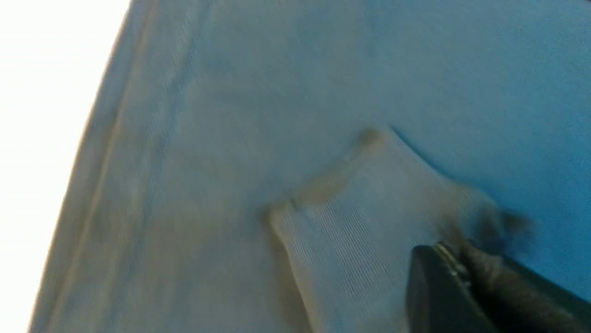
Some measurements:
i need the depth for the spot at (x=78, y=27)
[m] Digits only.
0.172
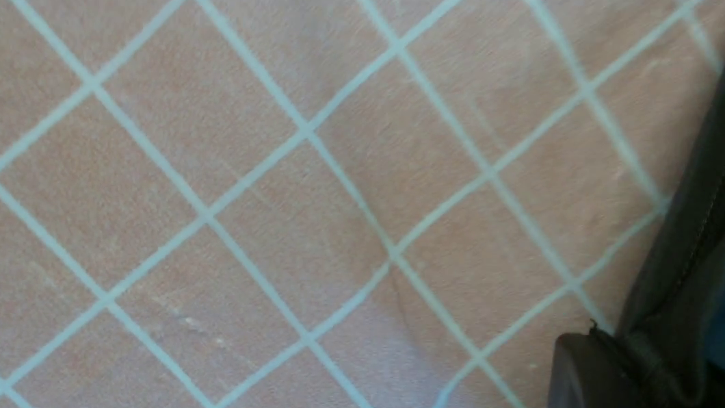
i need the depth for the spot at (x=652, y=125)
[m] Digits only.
0.202
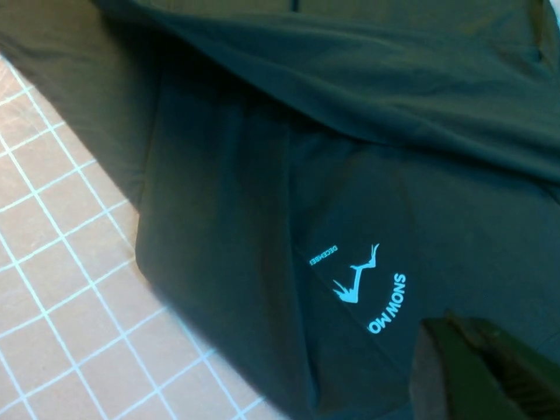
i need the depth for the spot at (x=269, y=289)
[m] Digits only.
0.409
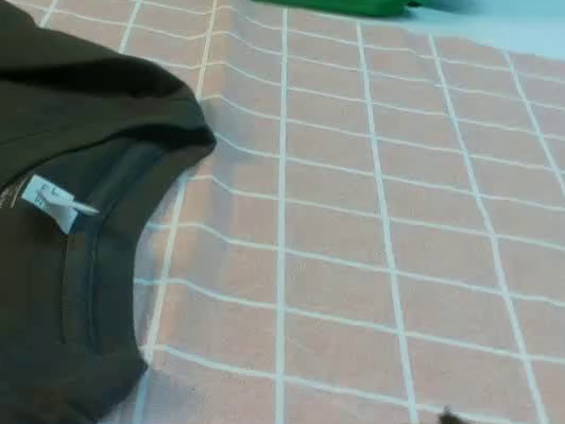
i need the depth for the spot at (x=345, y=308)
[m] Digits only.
0.378
